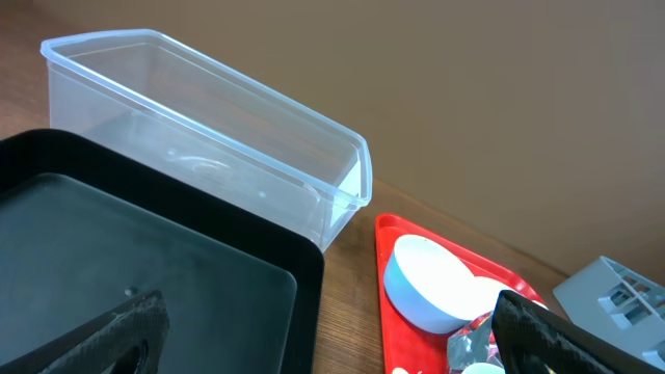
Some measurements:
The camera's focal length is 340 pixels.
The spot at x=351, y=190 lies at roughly 38 cm from the camera.
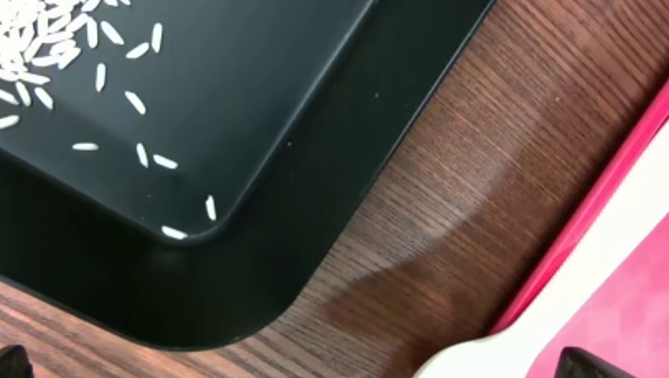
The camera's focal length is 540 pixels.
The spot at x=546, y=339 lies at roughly 18 cm from the camera.
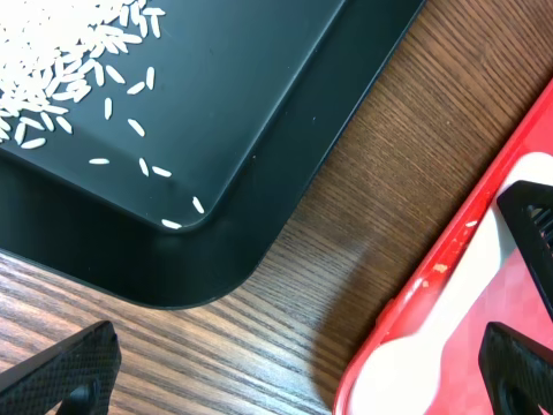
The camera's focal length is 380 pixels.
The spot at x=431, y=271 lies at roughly 18 cm from the camera.
